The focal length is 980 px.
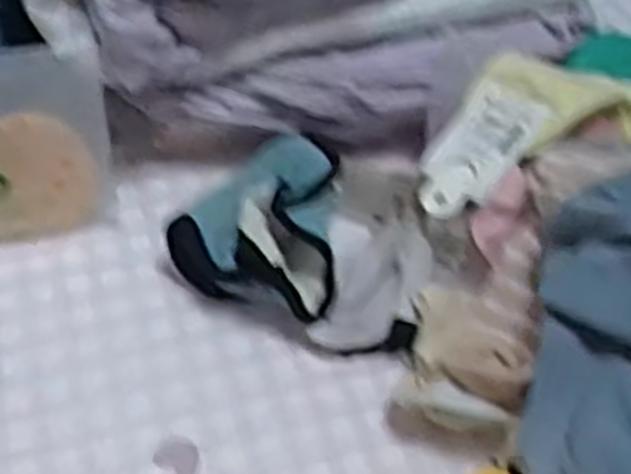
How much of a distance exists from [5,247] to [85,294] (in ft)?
0.210

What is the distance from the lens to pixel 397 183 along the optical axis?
2.000ft

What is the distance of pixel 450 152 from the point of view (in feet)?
1.896

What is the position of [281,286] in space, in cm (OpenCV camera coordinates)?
(-1.9, 2.7, 54.4)

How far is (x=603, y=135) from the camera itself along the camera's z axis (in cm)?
58.5

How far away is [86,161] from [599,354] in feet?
1.032

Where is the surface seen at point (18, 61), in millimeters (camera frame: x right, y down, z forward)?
(-170, -100, 564)

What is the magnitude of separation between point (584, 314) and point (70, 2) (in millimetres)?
330

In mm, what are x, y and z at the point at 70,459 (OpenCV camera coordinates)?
(-127, 116, 515)

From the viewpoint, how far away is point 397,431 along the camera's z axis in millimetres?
535

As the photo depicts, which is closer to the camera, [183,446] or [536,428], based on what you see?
[536,428]

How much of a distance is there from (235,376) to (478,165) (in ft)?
0.604

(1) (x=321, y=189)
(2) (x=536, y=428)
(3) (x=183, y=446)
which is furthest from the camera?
(1) (x=321, y=189)

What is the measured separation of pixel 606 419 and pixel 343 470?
0.138 m

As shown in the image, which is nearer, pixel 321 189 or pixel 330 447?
pixel 330 447

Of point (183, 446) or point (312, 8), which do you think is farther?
point (312, 8)

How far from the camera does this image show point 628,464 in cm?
46.3

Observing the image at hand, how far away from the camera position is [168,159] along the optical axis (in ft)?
2.217

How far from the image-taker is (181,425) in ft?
1.742

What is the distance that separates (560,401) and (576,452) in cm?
2.5

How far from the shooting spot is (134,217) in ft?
2.069

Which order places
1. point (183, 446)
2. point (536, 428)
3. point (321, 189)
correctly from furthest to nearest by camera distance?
point (321, 189)
point (183, 446)
point (536, 428)

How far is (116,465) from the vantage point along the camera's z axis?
0.513 meters
